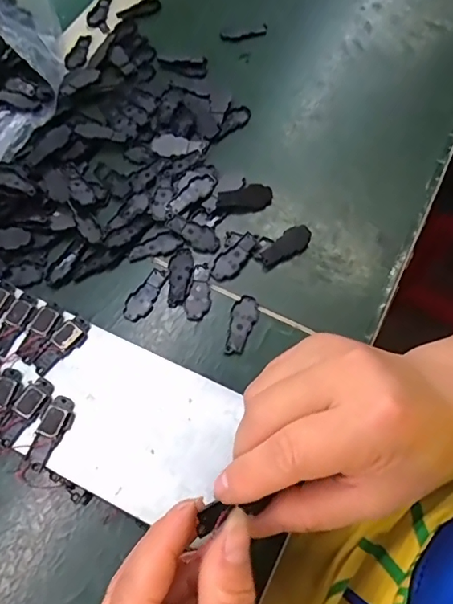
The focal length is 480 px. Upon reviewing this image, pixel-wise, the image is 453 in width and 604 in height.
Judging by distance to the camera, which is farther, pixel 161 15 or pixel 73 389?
pixel 161 15

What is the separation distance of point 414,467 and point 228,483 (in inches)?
2.88

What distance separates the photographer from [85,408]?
0.266m

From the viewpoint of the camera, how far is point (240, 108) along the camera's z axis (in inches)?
14.75

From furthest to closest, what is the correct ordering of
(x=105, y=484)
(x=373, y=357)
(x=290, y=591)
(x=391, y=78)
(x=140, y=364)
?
(x=391, y=78) > (x=290, y=591) > (x=140, y=364) > (x=105, y=484) > (x=373, y=357)

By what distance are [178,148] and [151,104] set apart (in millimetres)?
54

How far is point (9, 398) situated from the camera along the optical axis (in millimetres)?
265

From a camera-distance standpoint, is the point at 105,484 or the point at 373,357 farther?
the point at 105,484

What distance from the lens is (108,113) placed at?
36.7cm

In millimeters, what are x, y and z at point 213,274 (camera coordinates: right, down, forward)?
(-9, -18, 316)

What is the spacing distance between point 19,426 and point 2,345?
0.163ft

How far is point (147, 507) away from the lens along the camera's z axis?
0.243 m

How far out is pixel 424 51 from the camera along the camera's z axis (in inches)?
15.80

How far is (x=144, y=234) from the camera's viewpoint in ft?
1.076

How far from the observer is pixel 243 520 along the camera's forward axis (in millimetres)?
184

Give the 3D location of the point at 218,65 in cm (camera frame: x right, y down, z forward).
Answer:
(-0.7, -19.7, 39.9)

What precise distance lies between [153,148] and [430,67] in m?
0.238

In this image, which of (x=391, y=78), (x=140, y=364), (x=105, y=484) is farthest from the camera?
(x=391, y=78)

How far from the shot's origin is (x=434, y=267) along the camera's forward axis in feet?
3.536

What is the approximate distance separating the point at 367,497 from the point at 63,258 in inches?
9.33

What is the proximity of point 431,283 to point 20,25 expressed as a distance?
0.935 meters

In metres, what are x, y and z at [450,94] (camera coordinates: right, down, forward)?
(0.177, -0.164, 0.380)

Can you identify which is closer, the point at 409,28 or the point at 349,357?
the point at 349,357
